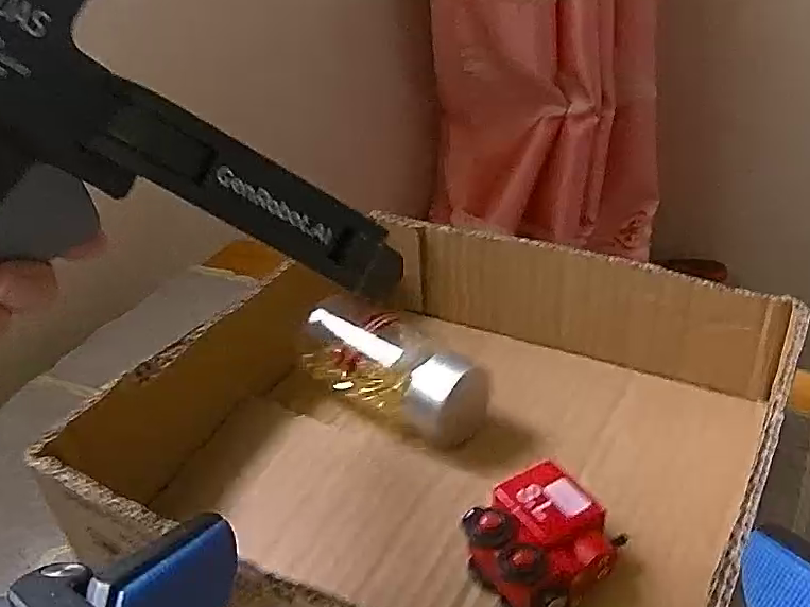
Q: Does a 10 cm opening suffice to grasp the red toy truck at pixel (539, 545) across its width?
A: Yes.
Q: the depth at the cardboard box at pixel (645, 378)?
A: 41.9 cm.
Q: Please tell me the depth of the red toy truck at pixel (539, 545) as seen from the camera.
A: 28.1 cm.
